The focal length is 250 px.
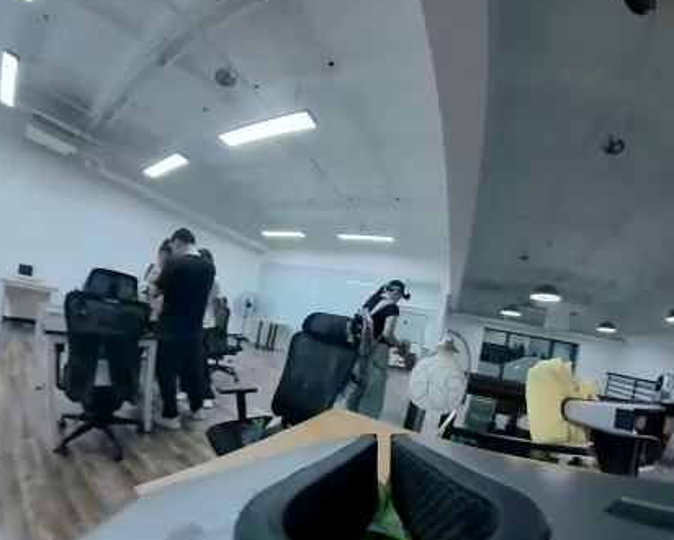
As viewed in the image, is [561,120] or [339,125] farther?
[339,125]

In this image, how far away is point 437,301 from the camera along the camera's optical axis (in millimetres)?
5234

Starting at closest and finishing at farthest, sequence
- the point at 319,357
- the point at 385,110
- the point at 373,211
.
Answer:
the point at 319,357
the point at 385,110
the point at 373,211

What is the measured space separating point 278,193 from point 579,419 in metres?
5.658

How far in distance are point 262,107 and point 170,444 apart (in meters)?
3.748

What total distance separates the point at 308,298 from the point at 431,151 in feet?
12.880

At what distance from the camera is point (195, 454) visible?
135.7cm

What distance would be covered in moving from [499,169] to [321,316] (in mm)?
3026

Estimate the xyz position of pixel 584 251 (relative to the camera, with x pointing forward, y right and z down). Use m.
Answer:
(3.238, 4.445, -0.561)

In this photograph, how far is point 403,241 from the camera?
18.309 ft

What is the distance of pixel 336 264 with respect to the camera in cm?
592.1

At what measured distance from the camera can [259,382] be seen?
3229mm

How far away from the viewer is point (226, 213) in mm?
5710

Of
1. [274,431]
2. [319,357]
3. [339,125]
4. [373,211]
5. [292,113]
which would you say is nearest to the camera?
[274,431]

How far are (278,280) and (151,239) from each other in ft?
9.519

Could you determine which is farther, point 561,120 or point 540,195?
point 540,195

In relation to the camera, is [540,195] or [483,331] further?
[483,331]

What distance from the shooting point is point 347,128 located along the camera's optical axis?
326.6 cm

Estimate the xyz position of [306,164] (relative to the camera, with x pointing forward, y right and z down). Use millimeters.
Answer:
(4193, -533, -1792)

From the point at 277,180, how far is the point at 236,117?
164.0 centimetres

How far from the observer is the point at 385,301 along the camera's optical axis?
2141 millimetres

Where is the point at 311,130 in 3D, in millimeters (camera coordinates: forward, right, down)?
(3414, -393, -1984)

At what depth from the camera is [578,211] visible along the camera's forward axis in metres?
2.713
